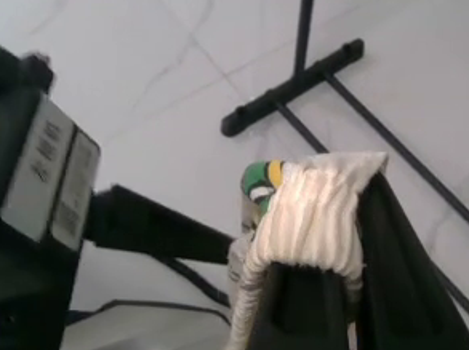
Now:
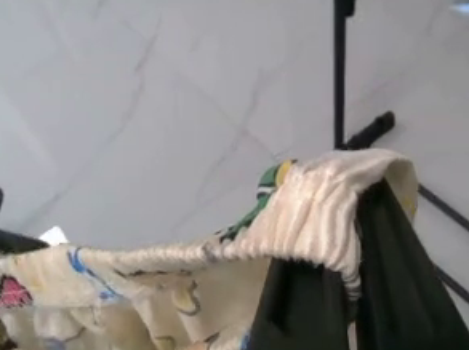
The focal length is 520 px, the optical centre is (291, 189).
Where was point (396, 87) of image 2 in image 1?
[368, 11]
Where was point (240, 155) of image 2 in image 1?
[187, 68]
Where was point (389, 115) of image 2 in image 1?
[358, 44]
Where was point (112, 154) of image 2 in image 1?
[36, 48]
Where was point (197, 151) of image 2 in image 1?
[137, 56]
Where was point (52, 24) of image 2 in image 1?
out of view
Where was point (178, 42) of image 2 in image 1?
out of view
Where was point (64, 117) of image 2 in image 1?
out of view
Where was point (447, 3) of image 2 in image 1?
out of view
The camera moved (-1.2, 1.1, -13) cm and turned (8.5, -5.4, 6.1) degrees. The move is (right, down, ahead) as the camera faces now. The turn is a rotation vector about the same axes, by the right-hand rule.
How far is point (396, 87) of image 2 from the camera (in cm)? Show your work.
In image 1: (368, 11)
Lens distortion: small
Corrected for the turn = (368, 11) rotated by (-8.5, 5.4, -6.1) degrees = (400, 82)
Disparity in y = 82 - 87 = -5 px, too small to triangulate
Estimated depth ≈ 148.7 cm
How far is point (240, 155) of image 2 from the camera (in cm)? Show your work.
In image 1: (187, 68)
Lens distortion: small
Corrected for the turn = (187, 68) rotated by (-8.5, 5.4, -6.1) degrees = (231, 157)
Disparity in x = 231 - 240 = -9 px, too small to triangulate
Estimated depth ≈ 137.3 cm
